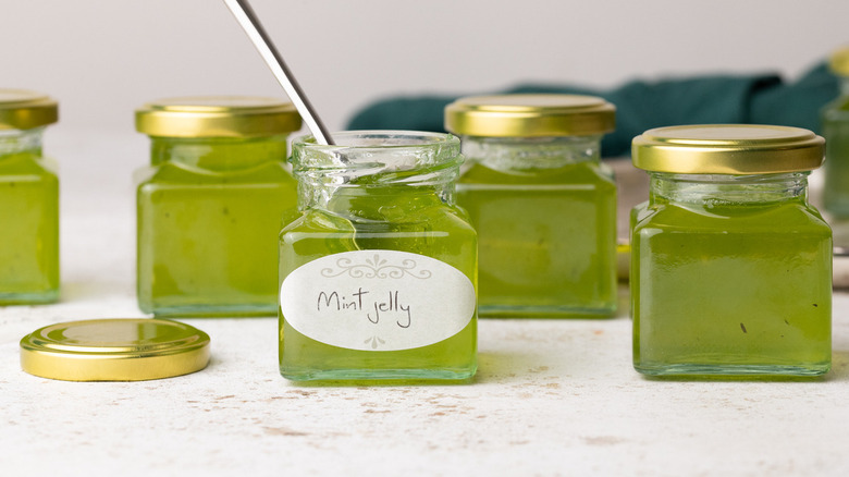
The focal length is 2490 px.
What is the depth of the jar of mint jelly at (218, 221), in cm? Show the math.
Edges: (217, 96), (217, 316)
Real size ~ 6.4 cm
Size in the image = 316 - 96 = 220 px
Distance from the camera = focal length * real size / size in the image = 2490 * 6.4 / 220 = 72.4 cm
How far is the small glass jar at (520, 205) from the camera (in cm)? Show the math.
Edges: (530, 94), (530, 316)
Real size ~ 6.5 cm
Size in the image = 316 - 94 = 222 px
Distance from the camera = focal length * real size / size in the image = 2490 * 6.5 / 222 = 72.9 cm
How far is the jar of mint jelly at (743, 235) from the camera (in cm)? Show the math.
Edges: (730, 124), (730, 375)
Real size ~ 6.5 cm
Size in the image = 375 - 124 = 251 px
Distance from the camera = focal length * real size / size in the image = 2490 * 6.5 / 251 = 64.5 cm
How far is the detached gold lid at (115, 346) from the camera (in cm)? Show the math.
Edges: (20, 350), (210, 350)
Real size ~ 5.1 cm
Size in the image = 210 - 20 = 190 px
Distance from the camera = focal length * real size / size in the image = 2490 * 5.1 / 190 = 66.8 cm
